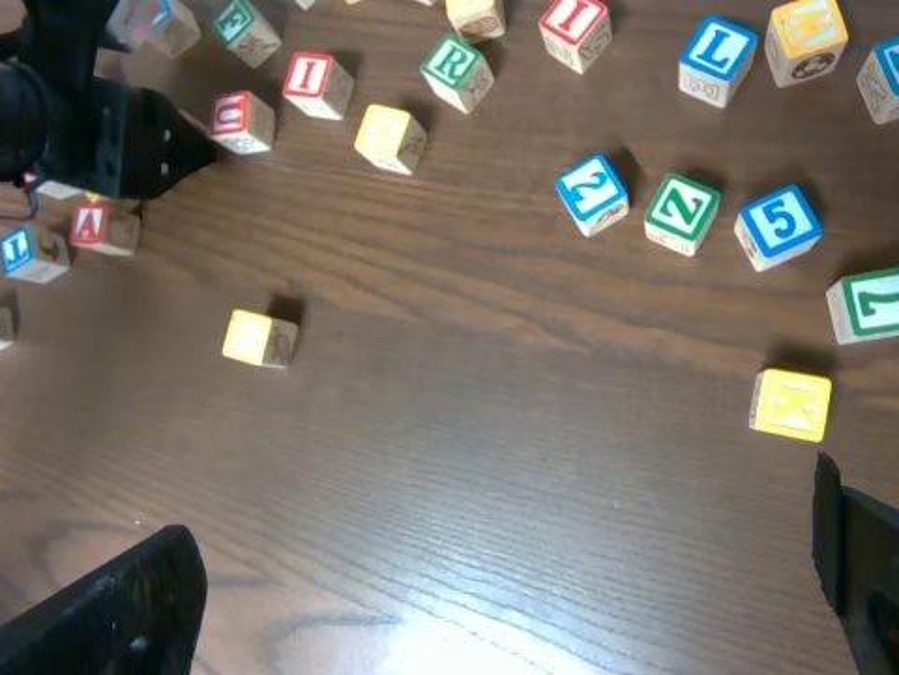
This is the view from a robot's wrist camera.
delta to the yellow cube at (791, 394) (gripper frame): 14.5cm to the right, 7.7cm down and 18.3cm forward.
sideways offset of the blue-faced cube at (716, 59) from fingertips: 11.9cm to the right.
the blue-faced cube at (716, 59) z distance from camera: 32.2cm.
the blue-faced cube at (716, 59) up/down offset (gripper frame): 7.1cm up.
